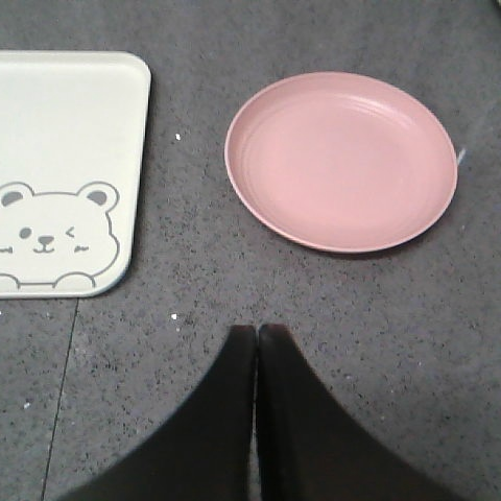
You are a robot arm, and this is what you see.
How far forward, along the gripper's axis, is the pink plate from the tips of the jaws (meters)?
about 0.359 m

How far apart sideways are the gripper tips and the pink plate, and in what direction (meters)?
right by 0.078 m

